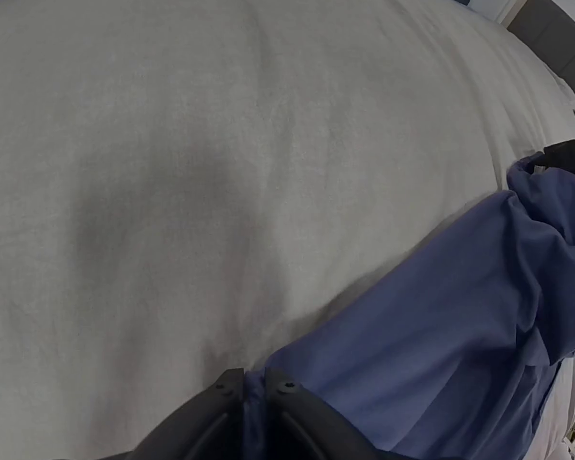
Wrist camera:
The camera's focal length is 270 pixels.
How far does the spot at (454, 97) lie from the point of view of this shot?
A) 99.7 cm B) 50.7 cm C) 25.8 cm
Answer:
C
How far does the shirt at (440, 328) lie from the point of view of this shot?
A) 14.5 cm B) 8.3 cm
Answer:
A
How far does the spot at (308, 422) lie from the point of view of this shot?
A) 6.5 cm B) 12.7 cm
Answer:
A
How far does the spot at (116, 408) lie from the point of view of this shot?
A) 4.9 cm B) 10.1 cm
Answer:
B
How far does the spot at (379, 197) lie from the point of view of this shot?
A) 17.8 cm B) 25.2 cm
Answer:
A
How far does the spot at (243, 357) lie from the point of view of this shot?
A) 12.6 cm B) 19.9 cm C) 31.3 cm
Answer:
A
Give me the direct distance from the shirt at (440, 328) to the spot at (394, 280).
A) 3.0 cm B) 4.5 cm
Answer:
B
